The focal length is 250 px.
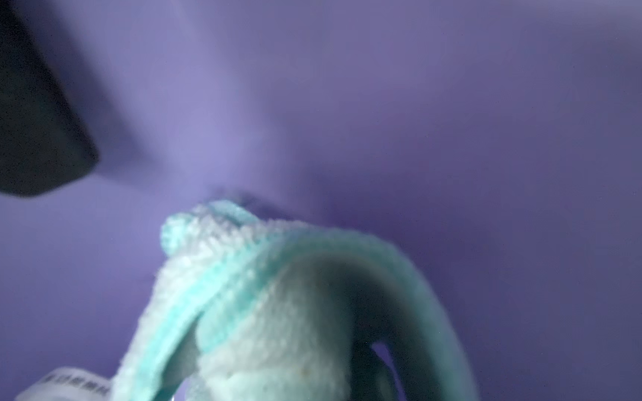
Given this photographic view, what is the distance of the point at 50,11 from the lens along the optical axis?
0.04 metres

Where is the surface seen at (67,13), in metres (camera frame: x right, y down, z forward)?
(-0.050, -0.034, 0.045)

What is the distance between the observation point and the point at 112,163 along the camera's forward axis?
0.189ft

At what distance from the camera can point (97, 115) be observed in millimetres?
52

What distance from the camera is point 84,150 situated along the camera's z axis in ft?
0.17

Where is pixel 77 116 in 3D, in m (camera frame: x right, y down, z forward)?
(-0.053, -0.017, 0.050)

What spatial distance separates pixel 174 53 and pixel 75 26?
0.062ft

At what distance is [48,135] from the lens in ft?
0.16

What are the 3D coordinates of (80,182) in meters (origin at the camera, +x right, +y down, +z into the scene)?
(-0.060, -0.004, 0.057)

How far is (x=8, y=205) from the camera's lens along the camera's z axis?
5.4 centimetres

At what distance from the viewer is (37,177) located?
51mm

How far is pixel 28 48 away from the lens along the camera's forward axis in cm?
4.0

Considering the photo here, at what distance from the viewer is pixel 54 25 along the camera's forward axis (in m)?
0.04
